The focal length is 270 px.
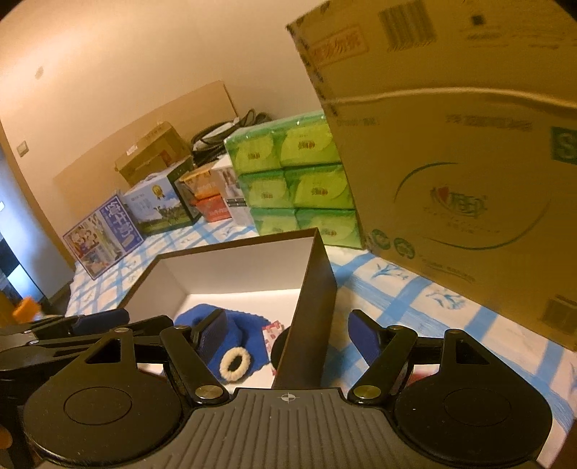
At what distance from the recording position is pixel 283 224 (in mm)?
571

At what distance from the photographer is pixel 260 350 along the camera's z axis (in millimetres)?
374

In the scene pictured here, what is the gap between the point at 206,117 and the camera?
5.318 ft

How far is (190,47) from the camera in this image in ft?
4.539

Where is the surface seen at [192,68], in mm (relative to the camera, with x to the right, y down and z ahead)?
(-652, -1235, 1456)

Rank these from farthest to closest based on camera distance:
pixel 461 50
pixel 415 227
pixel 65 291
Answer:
pixel 65 291 > pixel 415 227 > pixel 461 50

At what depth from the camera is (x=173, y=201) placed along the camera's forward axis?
84.6 centimetres

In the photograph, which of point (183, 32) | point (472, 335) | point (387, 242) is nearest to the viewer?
point (472, 335)

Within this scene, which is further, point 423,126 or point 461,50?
point 423,126

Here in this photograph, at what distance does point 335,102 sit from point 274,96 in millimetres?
1177

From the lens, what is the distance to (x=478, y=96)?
152mm

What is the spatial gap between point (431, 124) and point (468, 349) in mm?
226

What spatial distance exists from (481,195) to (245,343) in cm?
37.0

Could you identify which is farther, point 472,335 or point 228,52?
point 228,52

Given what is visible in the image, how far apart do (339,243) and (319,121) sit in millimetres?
229

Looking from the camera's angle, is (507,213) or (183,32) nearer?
(507,213)

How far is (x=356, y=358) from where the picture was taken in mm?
315

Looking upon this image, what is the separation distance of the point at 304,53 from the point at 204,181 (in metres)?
0.539

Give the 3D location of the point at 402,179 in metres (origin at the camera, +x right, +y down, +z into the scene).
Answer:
(0.139, -0.085, 0.300)

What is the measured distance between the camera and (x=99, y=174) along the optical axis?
4.403 ft

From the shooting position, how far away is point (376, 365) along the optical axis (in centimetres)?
6.9

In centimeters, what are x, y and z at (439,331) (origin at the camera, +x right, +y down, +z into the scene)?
(19.3, 10.4, 29.5)

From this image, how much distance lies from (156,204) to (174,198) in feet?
0.311
